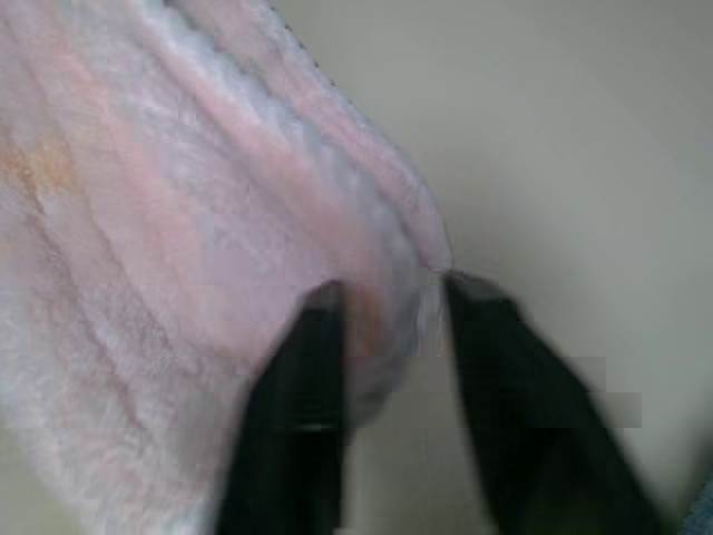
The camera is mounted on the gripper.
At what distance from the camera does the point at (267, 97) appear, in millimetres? Approx. 121 millimetres
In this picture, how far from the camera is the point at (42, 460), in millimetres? Approx. 85 millimetres
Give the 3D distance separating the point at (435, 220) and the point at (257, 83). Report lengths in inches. Approx. 2.5 inches
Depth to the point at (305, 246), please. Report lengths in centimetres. Approx. 10.6 centimetres
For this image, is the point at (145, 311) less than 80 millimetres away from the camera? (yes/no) No
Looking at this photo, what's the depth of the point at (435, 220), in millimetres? Approx. 122 millimetres
